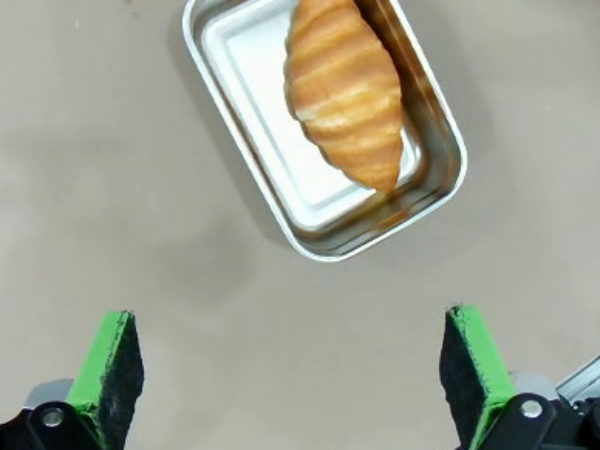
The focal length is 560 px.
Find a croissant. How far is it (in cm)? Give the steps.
Position in the image: (344, 84)
Edges: (288, 83), (399, 83)
Apparent size = 399 − 288 = 111 px
Real size ≈ 7.0 cm
Distance from the camera = focal length × real size / apparent size = 560 × 7.0 / 111 = 35.3 cm
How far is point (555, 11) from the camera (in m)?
0.404
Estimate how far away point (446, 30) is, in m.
0.390
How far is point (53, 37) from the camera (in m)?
0.353
